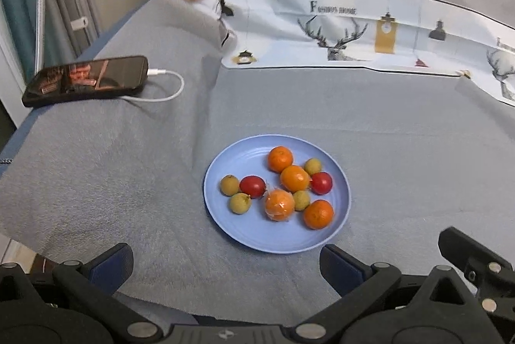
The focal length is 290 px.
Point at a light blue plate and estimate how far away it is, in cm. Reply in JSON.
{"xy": [241, 160], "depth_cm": 42.9}
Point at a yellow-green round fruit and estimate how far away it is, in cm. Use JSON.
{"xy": [228, 186], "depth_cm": 38.6}
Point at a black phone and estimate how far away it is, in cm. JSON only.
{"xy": [108, 78], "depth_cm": 30.9}
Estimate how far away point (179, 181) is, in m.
0.343
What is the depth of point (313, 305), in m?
0.302
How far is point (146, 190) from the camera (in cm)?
29.1
